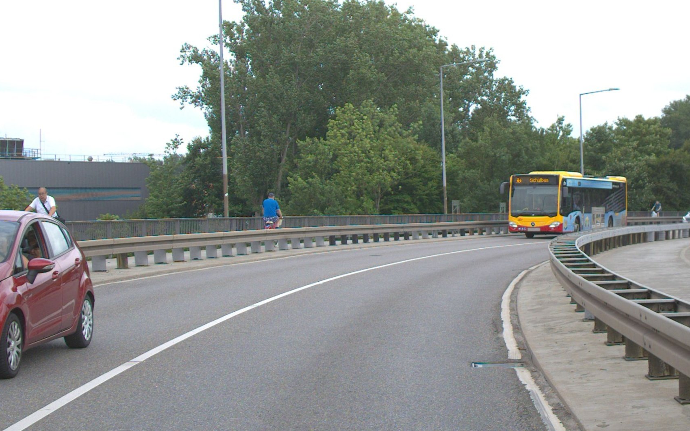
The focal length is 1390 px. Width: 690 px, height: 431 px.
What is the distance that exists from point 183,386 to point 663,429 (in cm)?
419

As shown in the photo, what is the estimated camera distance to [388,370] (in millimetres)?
12567

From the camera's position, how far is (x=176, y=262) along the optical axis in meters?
31.6

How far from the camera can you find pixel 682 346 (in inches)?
354

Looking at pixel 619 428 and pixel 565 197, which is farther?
pixel 565 197

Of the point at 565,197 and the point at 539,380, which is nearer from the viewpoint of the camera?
the point at 539,380

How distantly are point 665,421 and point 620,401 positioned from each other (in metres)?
1.00

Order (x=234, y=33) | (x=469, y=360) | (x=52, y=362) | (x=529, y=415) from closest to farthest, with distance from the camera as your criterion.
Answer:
(x=529, y=415)
(x=52, y=362)
(x=469, y=360)
(x=234, y=33)

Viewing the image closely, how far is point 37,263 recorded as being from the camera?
12552 millimetres

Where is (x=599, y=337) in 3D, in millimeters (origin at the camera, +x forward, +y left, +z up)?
(14432, -2642, -1261)

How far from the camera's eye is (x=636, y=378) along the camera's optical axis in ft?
36.3

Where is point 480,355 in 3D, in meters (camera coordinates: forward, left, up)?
(13.94, -1.35, -1.39)

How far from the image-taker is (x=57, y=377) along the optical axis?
11836mm

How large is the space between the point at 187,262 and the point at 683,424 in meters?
23.6

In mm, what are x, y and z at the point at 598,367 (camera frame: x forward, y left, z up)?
(12043, -2189, -1307)

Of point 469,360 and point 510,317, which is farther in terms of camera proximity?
point 510,317

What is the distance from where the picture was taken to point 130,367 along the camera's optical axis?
1245cm

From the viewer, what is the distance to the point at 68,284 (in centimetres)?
1301

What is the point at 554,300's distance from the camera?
19975 mm

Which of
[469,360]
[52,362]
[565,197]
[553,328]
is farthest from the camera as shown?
[565,197]

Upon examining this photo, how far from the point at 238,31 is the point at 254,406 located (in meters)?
36.8

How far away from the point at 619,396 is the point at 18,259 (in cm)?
570

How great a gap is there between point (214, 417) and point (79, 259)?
3832 millimetres
